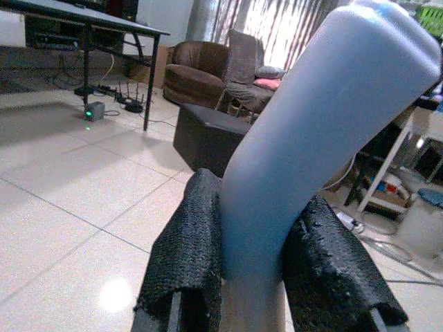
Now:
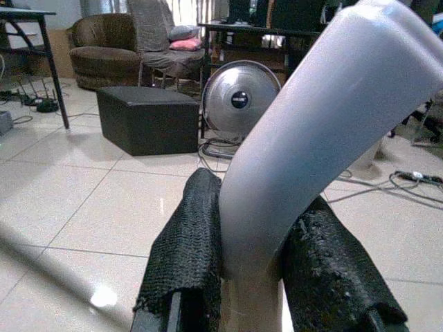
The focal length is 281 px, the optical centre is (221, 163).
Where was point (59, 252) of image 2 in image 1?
[110, 238]
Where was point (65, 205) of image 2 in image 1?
[125, 197]
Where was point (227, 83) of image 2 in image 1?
hidden
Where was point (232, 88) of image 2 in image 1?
hidden
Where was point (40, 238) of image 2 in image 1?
[97, 219]
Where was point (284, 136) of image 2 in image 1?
moved
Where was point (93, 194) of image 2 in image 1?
[150, 195]
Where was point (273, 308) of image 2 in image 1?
on the gripper
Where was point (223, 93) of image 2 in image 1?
hidden
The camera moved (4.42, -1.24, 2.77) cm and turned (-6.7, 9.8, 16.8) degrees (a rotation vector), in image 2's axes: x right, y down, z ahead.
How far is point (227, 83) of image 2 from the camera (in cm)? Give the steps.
In image 1: hidden, so can't triangulate
Depth by eye ≈ 137.4 cm
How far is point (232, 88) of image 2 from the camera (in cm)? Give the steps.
In image 1: hidden, so can't triangulate
Depth by eye ≈ 136.5 cm
